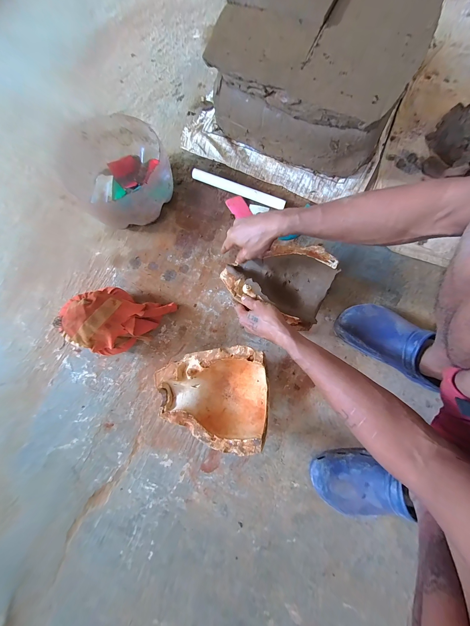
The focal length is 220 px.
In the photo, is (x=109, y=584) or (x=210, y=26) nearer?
(x=109, y=584)

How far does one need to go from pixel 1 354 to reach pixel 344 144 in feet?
3.079

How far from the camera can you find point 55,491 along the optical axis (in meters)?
0.471

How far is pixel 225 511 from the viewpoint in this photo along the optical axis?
46.4 centimetres

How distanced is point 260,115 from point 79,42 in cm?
71.4

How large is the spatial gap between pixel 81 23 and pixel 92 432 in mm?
1246

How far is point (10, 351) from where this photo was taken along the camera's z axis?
1.775ft

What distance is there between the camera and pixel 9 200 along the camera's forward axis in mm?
632

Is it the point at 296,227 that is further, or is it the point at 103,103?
the point at 103,103

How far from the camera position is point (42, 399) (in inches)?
20.27

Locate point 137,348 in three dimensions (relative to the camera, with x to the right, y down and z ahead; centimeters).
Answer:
(-23.5, 8.5, 53.8)

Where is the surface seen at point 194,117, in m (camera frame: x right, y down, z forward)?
(-0.120, -0.577, 0.658)

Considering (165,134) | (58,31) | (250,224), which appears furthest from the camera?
(58,31)

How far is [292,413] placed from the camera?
0.497 meters

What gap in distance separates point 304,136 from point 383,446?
2.005ft

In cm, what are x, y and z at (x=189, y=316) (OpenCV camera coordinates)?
(-11.1, 0.7, 54.8)

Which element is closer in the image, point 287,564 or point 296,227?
point 296,227

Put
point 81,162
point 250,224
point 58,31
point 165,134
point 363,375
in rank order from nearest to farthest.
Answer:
point 363,375 → point 250,224 → point 81,162 → point 165,134 → point 58,31

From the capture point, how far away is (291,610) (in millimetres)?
430

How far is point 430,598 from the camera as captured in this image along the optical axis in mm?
207

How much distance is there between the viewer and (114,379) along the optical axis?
522 mm

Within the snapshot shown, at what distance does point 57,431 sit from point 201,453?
327 millimetres

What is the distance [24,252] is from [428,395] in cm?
104.3
